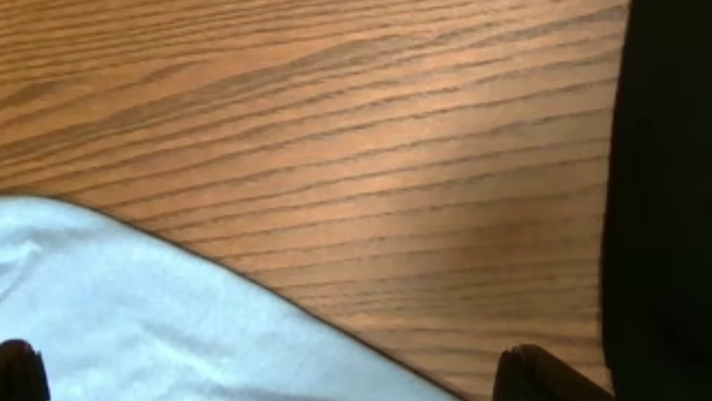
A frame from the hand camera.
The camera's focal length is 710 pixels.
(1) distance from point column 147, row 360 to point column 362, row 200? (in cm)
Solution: 13 cm
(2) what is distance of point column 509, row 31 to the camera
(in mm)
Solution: 296 mm
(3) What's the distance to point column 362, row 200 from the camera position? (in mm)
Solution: 312 mm
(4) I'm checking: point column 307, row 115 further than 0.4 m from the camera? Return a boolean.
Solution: false
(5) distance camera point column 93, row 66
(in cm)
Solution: 33 cm
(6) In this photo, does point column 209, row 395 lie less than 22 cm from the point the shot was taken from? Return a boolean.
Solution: false
